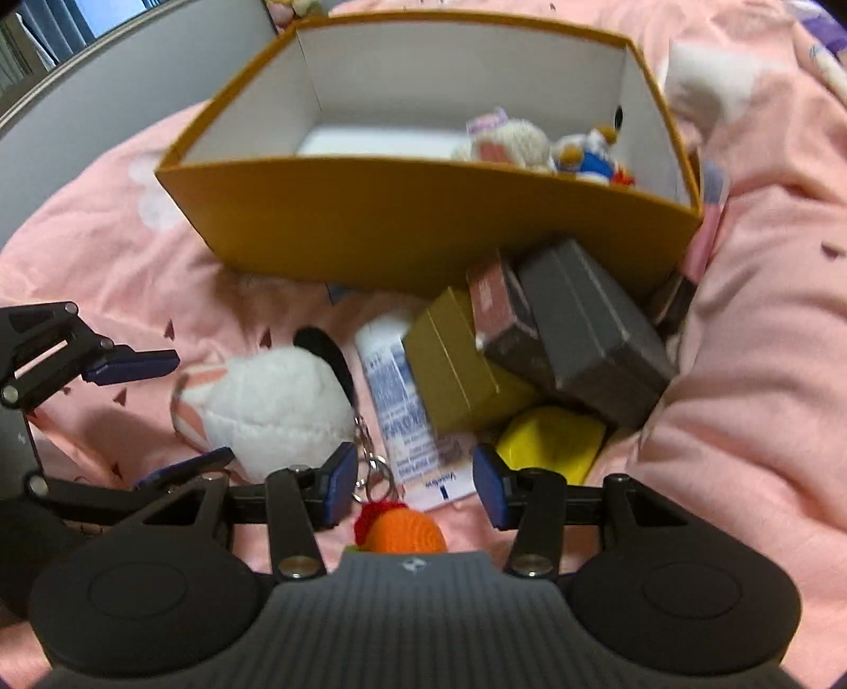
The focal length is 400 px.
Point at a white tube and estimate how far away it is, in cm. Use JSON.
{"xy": [397, 402], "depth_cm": 21.8}
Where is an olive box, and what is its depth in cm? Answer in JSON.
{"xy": [454, 361], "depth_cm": 18.2}
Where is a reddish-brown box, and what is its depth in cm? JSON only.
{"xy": [497, 307], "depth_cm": 16.6}
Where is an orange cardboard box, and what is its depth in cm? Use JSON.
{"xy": [423, 223], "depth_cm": 18.6}
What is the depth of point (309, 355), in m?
0.213
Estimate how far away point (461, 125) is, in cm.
31.9
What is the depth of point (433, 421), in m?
0.187
